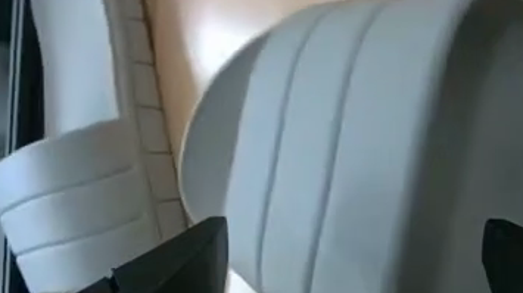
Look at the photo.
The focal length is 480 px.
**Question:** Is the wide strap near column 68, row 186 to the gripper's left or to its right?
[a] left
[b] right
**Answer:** [a]

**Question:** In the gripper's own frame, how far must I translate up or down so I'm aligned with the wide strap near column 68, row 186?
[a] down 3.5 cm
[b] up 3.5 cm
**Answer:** [a]

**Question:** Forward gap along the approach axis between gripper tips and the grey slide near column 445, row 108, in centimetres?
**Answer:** 0.9 cm.

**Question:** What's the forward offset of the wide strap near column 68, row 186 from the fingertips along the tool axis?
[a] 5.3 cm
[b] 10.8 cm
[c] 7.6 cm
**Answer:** [b]

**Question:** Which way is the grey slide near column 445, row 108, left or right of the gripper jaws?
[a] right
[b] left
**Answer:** [a]

